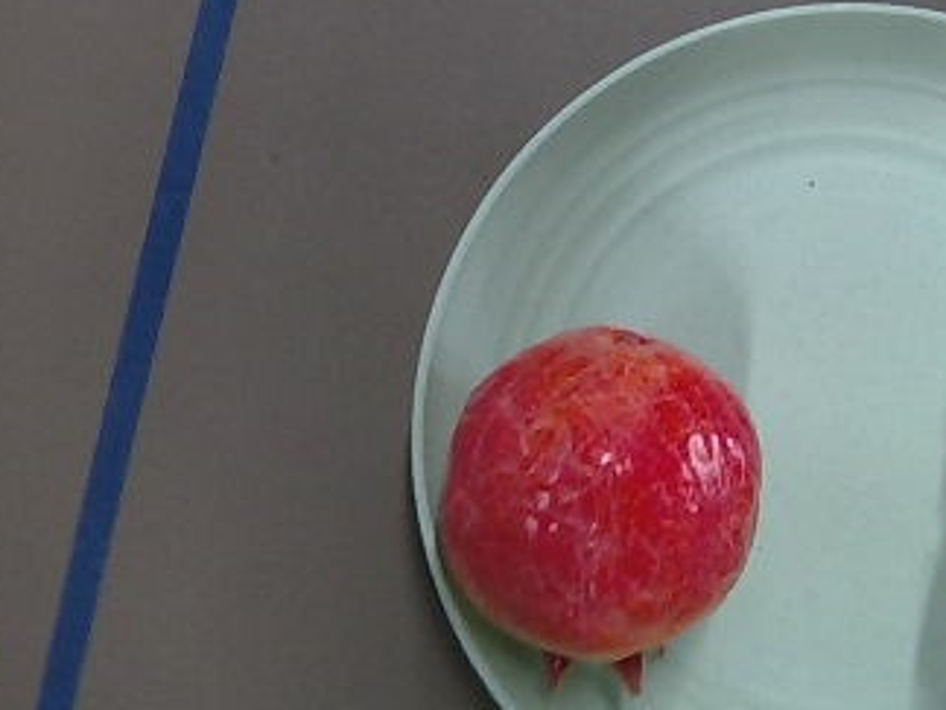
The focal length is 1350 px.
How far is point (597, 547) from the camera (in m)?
0.297
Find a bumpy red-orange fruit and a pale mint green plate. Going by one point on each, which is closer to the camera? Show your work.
Bumpy red-orange fruit: pixel (602, 498), depth: about 29.6 cm
Pale mint green plate: pixel (932, 243), depth: about 37.7 cm
Compare the depths: 29.6 < 37.7
Closer to the camera: bumpy red-orange fruit
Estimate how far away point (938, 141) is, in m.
0.375
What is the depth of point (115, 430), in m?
0.375
